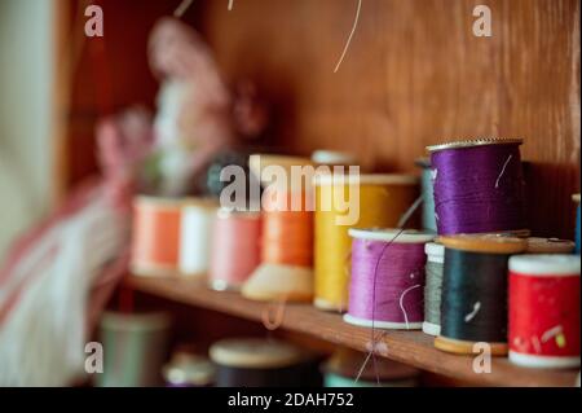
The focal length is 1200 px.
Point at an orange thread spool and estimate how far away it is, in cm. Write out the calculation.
Location: (283, 253)
Opposite edges: (278, 299), (290, 193)
Size in the image = √((290 − 278)² + (299 − 193)²) = 107 px
Physical size ≈ 4.3 cm
Distance from the camera = focal length × physical size ÷ size in the image = 1200 × 4.3 ÷ 107 = 48.2 cm
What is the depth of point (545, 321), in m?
0.373
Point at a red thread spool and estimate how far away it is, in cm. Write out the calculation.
Location: (234, 249)
Opposite edges: (225, 289), (243, 212)
Size in the image = √((243 − 225)² + (289 − 212)²) = 79 px
Physical size ≈ 3.3 cm
Distance from the camera = focal length × physical size ÷ size in the image = 1200 × 3.3 ÷ 79 = 50.1 cm
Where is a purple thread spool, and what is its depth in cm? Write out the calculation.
Location: (387, 279)
Opposite edges: (384, 328), (391, 229)
Size in the image = √((391 − 384)² + (328 − 229)²) = 99 px
Physical size ≈ 3.5 cm
Distance from the camera = focal length × physical size ÷ size in the image = 1200 × 3.5 ÷ 99 = 42.4 cm
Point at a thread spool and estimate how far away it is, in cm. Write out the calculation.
Location: (336, 224)
Opposite edges: (314, 304), (379, 175)
Size in the image = √((379 − 314)² + (304 − 175)²) = 144 px
Physical size ≈ 5.4 cm
Distance from the camera = focal length × physical size ÷ size in the image = 1200 × 5.4 ÷ 144 = 45.0 cm
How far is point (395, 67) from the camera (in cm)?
51.2
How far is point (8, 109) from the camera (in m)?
0.678
